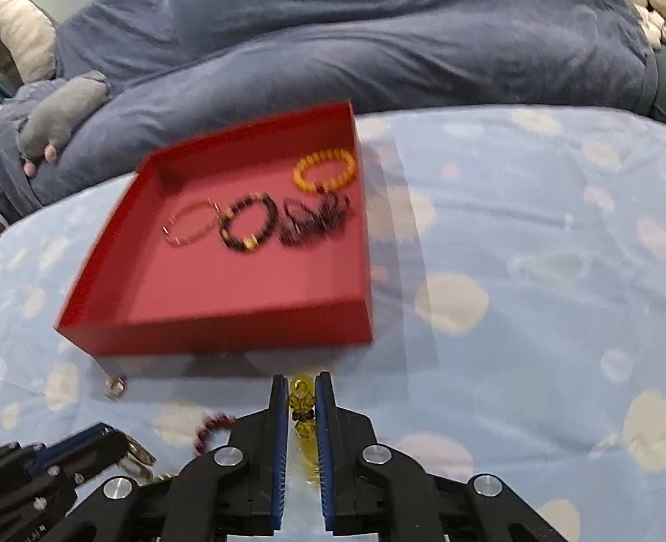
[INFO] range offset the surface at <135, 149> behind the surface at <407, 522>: 78.1 cm.
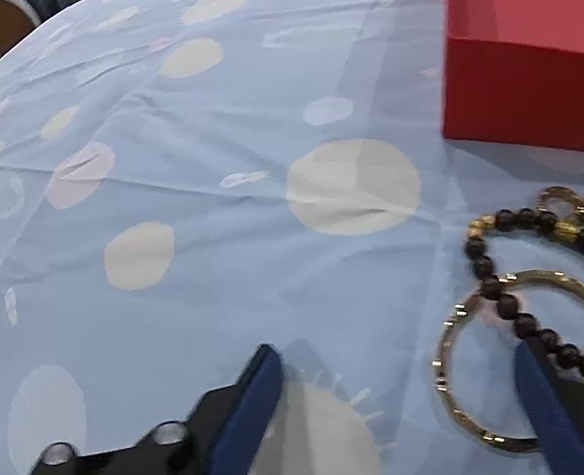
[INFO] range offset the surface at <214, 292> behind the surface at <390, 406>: 3.7 cm.
